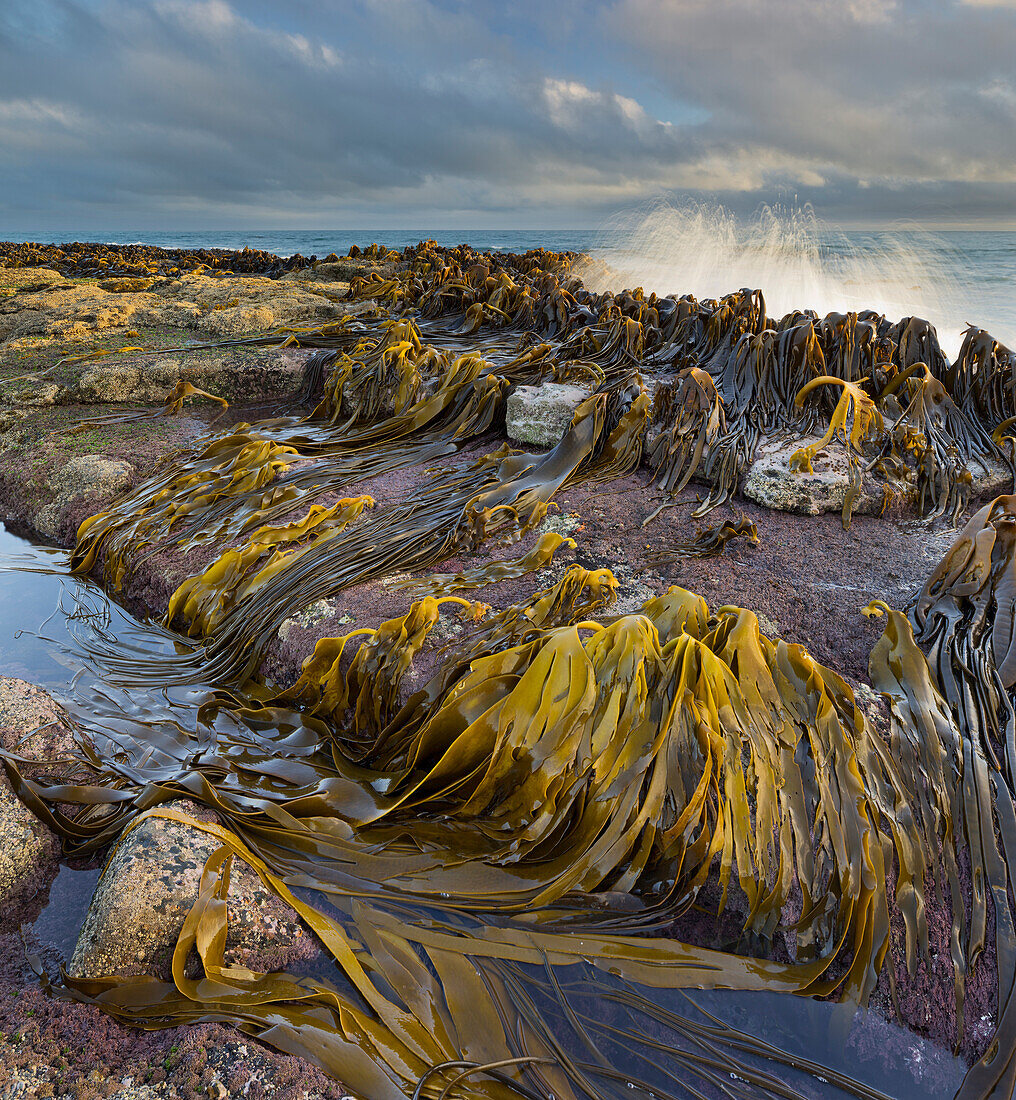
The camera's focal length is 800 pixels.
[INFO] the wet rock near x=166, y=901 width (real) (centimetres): 44
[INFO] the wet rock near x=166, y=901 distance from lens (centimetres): 155
